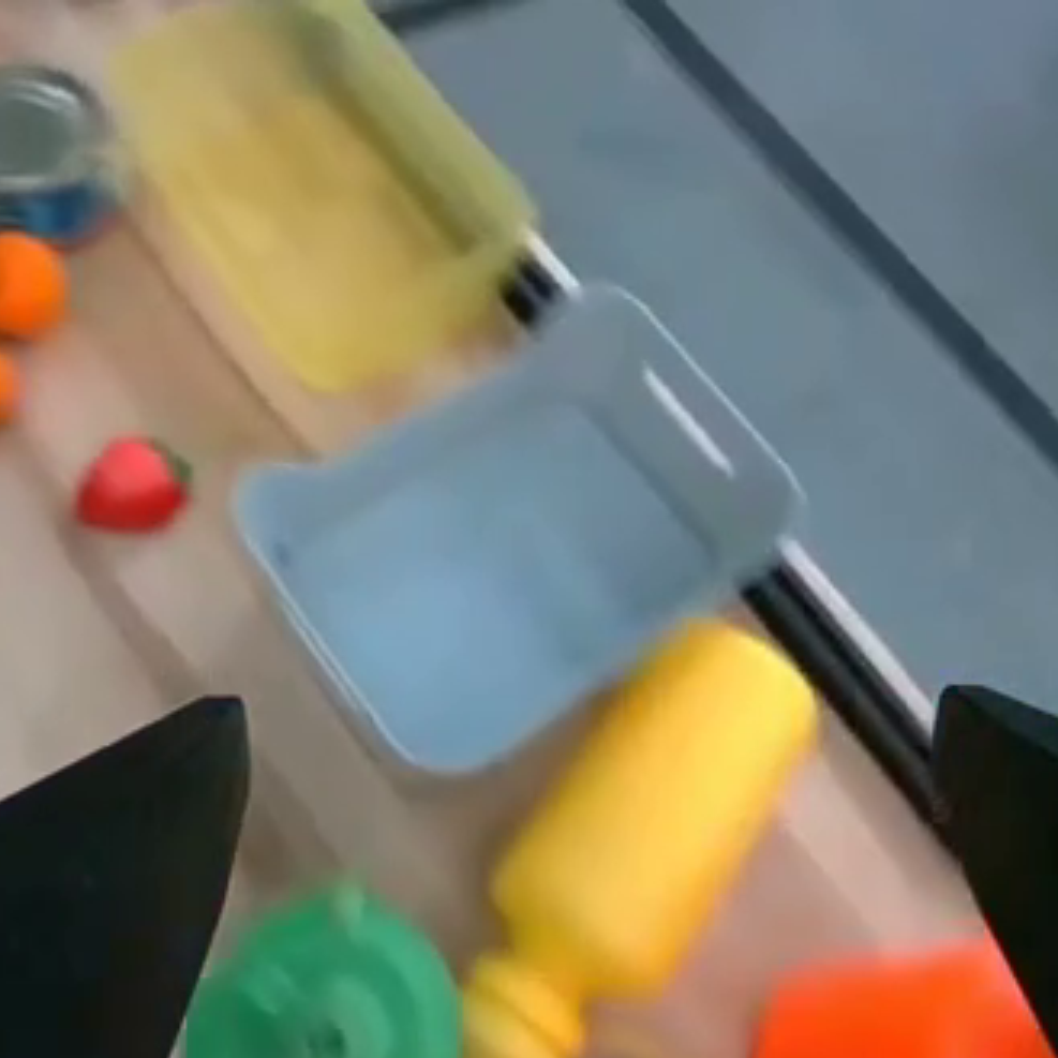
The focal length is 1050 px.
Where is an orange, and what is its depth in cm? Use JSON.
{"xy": [17, 300], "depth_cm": 44.8}
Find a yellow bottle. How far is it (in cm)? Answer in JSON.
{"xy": [631, 847], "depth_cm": 36.3}
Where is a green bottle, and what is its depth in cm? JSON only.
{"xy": [323, 1033], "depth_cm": 21.1}
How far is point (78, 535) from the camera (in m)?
0.443
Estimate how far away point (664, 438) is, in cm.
46.9
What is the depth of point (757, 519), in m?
0.438
